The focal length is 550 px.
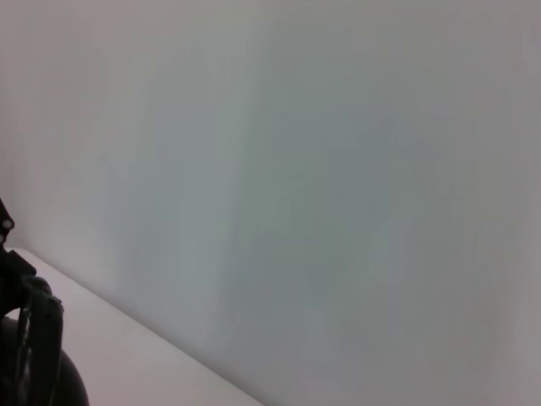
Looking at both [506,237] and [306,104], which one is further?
[306,104]

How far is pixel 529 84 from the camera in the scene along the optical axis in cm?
31.7

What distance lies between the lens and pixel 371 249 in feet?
1.31

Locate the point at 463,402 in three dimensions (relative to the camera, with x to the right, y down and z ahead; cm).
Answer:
(12.7, 13.2, 36.3)

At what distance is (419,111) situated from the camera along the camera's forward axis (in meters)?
0.36

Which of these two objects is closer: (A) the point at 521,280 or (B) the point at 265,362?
(A) the point at 521,280

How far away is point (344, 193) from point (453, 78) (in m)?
0.11

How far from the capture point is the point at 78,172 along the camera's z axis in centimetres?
64.9

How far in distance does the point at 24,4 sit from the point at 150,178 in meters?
0.30

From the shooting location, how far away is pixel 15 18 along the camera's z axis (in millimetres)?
695

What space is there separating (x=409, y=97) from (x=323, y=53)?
3.07 inches

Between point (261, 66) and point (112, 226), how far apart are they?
27.6cm

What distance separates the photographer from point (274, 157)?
1.473 ft

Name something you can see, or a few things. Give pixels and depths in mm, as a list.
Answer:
- wall [345, 169]: 405 mm

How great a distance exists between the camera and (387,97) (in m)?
0.38

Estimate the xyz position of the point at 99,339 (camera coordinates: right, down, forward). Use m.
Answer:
(-0.175, 0.139, 0.566)

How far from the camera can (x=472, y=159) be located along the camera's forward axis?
1.126 ft

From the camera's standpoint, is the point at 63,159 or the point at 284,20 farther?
the point at 63,159
